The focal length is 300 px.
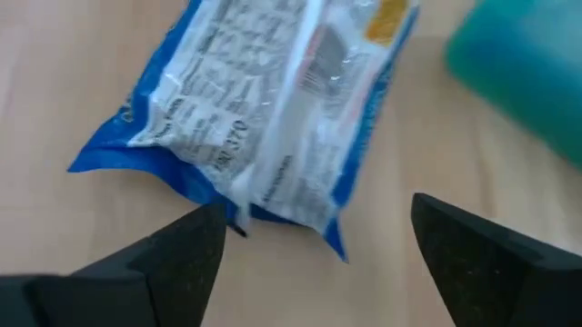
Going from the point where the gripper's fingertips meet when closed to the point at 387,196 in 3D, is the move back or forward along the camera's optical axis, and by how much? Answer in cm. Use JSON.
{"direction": "forward", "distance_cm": 3.8}

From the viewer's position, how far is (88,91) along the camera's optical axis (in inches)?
5.43

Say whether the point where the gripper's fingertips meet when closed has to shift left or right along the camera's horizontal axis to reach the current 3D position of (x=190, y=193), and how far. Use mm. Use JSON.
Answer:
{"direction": "left", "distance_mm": 52}

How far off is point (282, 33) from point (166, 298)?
107 mm

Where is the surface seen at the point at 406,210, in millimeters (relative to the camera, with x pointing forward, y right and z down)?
(147, 57, 23)

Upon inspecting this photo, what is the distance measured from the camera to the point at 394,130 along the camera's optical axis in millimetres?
157

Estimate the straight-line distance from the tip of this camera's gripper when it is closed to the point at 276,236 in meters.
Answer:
0.034

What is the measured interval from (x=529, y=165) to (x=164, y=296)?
0.192m

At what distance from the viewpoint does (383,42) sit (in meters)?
0.133

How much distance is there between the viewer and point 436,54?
0.568ft

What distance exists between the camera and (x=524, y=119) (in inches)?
6.42

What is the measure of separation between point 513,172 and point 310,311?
0.133 m

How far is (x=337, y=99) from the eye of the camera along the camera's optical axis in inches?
4.93

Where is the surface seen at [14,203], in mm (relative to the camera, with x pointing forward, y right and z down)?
(122, -117, 16)

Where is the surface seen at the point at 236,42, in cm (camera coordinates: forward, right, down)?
(12.5, -2.4, -5.2)

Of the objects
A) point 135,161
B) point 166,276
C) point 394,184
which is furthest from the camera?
point 394,184

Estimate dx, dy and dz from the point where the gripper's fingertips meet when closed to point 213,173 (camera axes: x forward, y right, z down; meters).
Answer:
(0.004, -0.041, -0.015)

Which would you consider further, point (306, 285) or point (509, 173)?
point (509, 173)

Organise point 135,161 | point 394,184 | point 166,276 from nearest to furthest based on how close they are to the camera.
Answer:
point 166,276 → point 135,161 → point 394,184

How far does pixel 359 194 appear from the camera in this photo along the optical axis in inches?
5.71

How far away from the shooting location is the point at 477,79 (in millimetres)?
161

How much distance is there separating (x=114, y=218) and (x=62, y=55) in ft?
0.276

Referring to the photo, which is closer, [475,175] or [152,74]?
[152,74]

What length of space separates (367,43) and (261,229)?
0.097m

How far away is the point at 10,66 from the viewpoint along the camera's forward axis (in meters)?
0.135

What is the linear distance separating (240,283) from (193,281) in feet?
0.181

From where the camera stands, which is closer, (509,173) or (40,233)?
(40,233)
